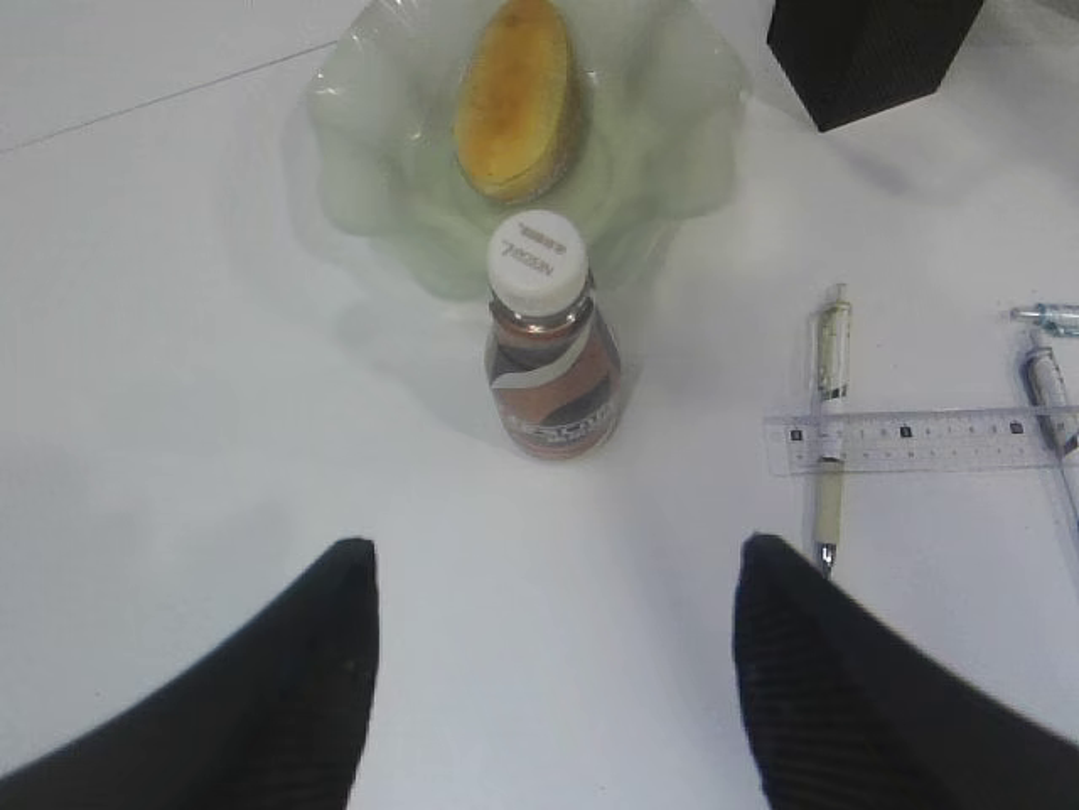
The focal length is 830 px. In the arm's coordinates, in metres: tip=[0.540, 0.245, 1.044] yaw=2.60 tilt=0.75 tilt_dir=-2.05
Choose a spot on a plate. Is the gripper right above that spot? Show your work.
Plate: at (665, 80)
Going straight down, the gripper lands at: (578, 672)
Gap right in the image ≈ 0.048 m
Gap up in the image ≈ 0.300 m
Image right, in the arm's axes = (cos(yaw), sin(yaw)) = (cos(2.60), sin(2.60)) = (-0.857, 0.516)
Image up, in the arm's axes = (-sin(yaw), cos(yaw)) = (-0.516, -0.857)
Move = gap right · image right + gap up · image up = 0.048 · (-0.857, 0.516) + 0.300 · (-0.516, -0.857) = (-0.196, -0.232) m
Target = tip + move = (0.540, 0.245) + (-0.196, -0.232) = (0.344, 0.013) m
Distance to move = √((-0.196)² + (-0.232)²) = 0.304 m
Lined up (within 0.02 m)? 0.304 ≥ 0.02, so no
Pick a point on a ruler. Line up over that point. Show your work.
Ruler: at (987, 437)
Going straight down, the gripper lands at: (578, 672)
Gap right in the image ≈ 0.192 m
Gap up in the image ≈ 0.107 m
Image right, in the arm's axes = (cos(yaw), sin(yaw)) = (cos(2.60), sin(2.60)) = (-0.857, 0.516)
Image up, in the arm's axes = (-sin(yaw), cos(yaw)) = (-0.516, -0.857)
Move = gap right · image right + gap up · image up = 0.192 · (-0.857, 0.516) + 0.107 · (-0.516, -0.857) = (-0.220, 0.007) m
Target = tip + move = (0.540, 0.245) + (-0.220, 0.007) = (0.320, 0.252) m
Distance to move = √((-0.220)² + 0.007²) = 0.220 m
Lined up already (within 0.02 m)? 0.220 ≥ 0.02, so no
